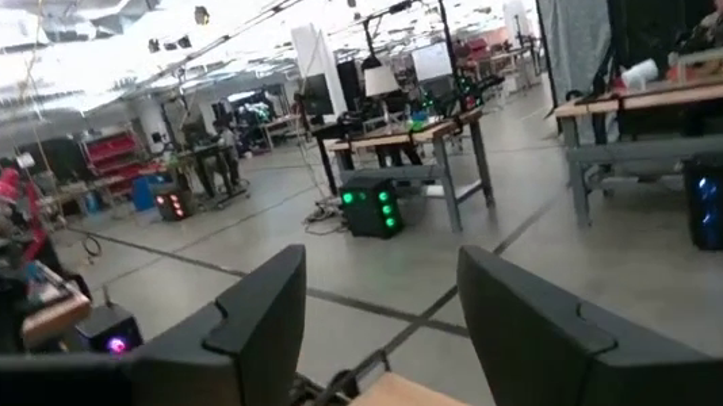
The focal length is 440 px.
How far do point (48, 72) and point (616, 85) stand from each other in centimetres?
546.2

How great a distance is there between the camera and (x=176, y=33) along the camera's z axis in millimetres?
5023

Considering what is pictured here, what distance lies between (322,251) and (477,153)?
1.591 meters

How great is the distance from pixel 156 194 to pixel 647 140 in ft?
18.136

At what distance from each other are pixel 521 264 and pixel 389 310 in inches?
34.80

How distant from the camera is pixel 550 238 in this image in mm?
3007

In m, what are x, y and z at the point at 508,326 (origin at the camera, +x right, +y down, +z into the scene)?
(0.027, 0.022, 0.081)

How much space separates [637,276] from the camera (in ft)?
7.846

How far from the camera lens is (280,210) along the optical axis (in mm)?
5283

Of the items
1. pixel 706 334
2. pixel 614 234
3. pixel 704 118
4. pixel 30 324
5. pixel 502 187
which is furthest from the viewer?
pixel 502 187

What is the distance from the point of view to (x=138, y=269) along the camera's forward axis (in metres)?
4.482

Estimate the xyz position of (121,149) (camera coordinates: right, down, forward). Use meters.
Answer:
(-3.018, -0.671, 5.376)

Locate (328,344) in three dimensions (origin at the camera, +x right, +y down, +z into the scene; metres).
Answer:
(-0.189, 0.795, 2.496)

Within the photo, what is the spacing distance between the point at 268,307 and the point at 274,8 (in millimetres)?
5429

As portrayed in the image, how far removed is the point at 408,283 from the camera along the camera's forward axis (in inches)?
115.53

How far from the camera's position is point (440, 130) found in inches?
129.85

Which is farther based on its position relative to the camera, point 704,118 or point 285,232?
point 285,232

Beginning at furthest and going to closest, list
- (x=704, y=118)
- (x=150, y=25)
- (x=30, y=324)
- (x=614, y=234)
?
1. (x=150, y=25)
2. (x=614, y=234)
3. (x=704, y=118)
4. (x=30, y=324)

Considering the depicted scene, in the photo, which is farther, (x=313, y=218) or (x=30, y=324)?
(x=313, y=218)

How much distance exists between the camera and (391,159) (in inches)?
157.95

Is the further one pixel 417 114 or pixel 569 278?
pixel 417 114

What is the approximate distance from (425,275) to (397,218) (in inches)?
35.02

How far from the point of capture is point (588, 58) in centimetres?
369.7
